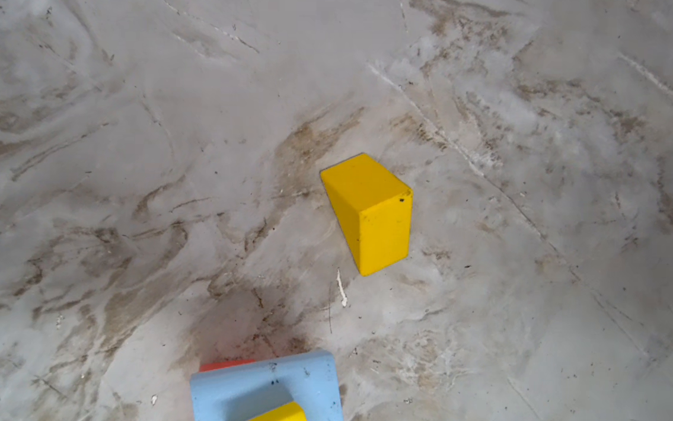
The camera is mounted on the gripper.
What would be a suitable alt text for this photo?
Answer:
A yellow block sits on a grey and brown marbled surface, with a light blue object partly in view at the bottom edge.
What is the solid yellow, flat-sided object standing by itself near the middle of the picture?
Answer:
It looks like a yellow toy block.
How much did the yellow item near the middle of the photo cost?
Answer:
The photo doesn't show its price, so I can't tell.
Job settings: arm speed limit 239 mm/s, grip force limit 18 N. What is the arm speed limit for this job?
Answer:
239 mm/s
How far is the point near (366, 212) from me, looking through this camera?
Answer:
about 19.9 cm
